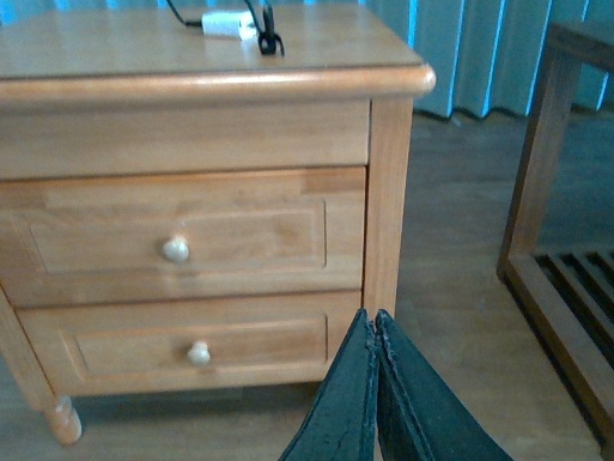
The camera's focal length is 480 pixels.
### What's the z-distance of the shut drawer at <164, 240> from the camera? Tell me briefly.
47.0 cm from the camera.

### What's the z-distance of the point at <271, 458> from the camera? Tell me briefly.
63.3 cm from the camera.

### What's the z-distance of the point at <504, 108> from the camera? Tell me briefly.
164.6 cm from the camera.

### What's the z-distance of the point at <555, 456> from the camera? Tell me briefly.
61.6 cm from the camera.

